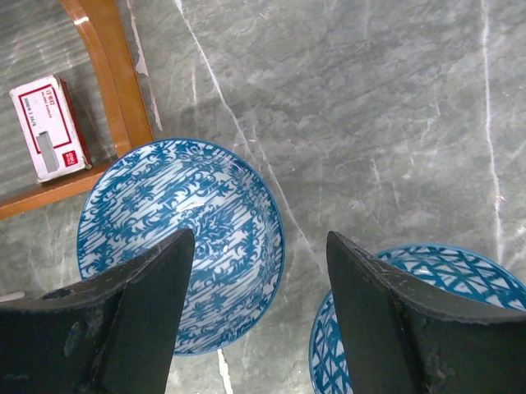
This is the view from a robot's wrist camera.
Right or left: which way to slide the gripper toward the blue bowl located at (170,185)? Left
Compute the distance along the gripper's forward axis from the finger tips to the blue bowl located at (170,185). 6.1cm
